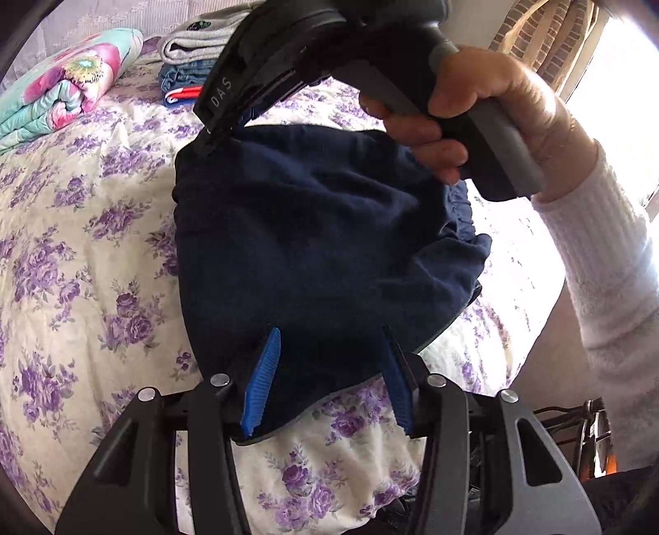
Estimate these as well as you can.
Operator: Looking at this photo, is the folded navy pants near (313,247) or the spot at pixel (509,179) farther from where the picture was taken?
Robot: It would be the folded navy pants near (313,247).
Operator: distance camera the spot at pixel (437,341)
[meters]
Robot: Approximately 0.187m.
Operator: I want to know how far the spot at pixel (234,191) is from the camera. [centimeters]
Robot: It's about 15.3cm away.
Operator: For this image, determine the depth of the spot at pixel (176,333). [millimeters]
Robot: Its depth is about 137mm.
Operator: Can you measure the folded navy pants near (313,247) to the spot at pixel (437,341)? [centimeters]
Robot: My estimate is 12.6cm.
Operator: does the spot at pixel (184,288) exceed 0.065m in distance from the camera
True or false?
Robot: True
